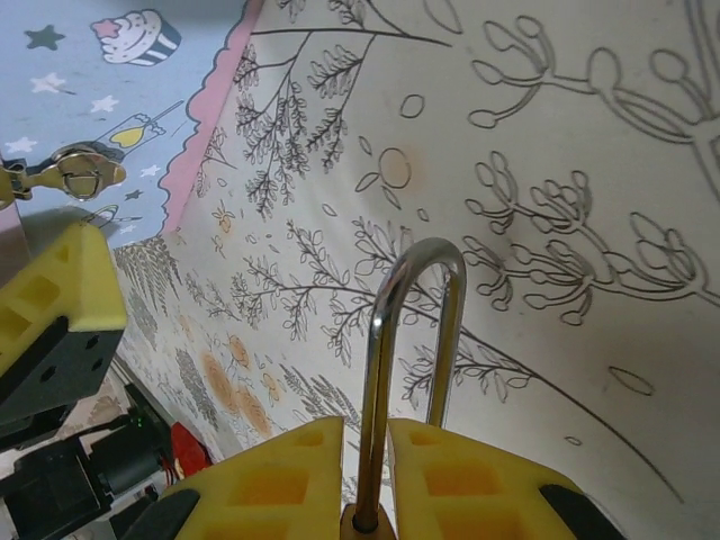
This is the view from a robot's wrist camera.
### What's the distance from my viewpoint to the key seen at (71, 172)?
12.4 cm

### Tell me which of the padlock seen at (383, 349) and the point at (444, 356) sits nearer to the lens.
the padlock seen at (383, 349)

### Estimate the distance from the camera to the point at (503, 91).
7.0 cm

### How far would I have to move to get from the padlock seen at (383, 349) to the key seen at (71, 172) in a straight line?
10.8 cm

